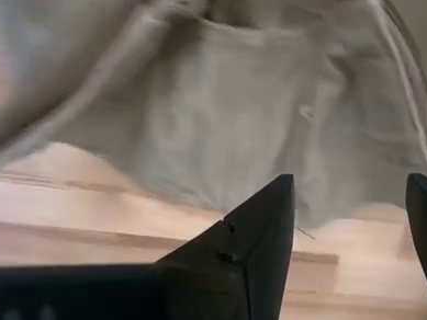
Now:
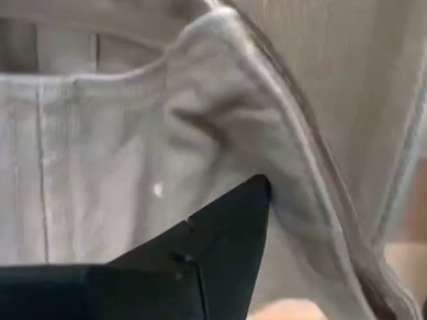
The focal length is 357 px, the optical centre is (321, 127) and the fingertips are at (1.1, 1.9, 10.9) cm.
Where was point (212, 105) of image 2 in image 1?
[352, 54]
